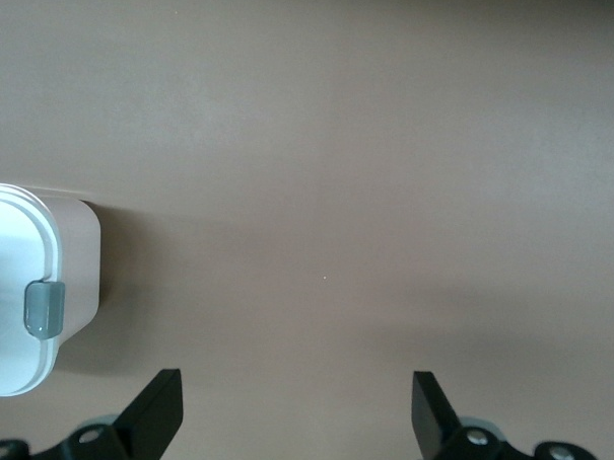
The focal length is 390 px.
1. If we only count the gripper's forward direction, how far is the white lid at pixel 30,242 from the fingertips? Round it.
Around 0.26 m forward.
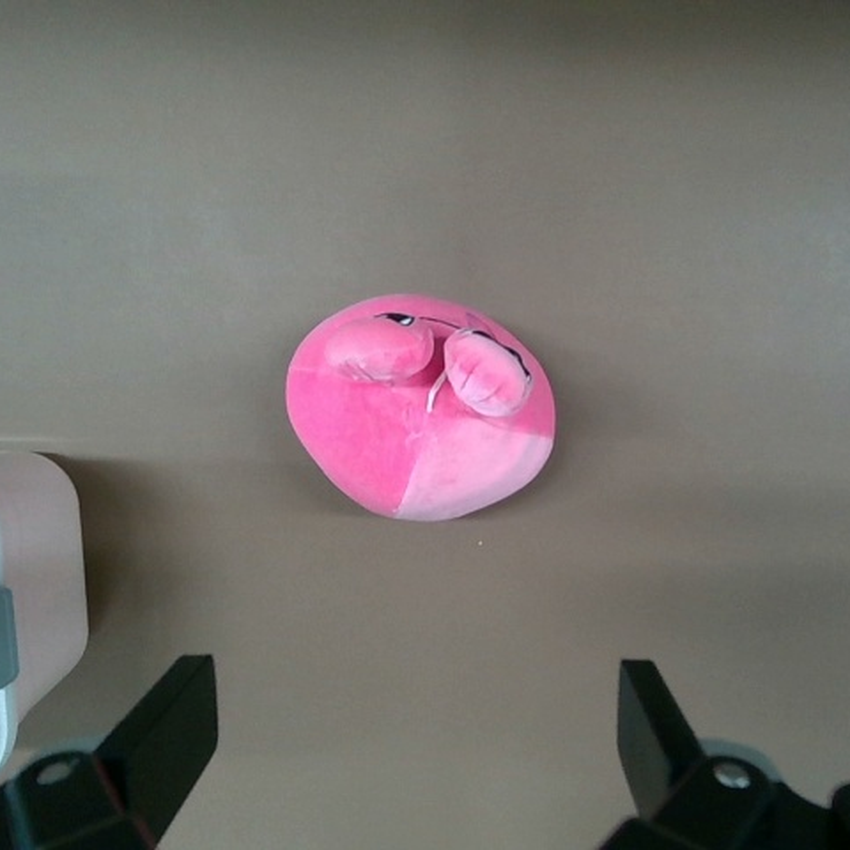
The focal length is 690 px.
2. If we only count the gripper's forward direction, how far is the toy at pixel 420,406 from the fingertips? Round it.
Around 0.25 m forward.
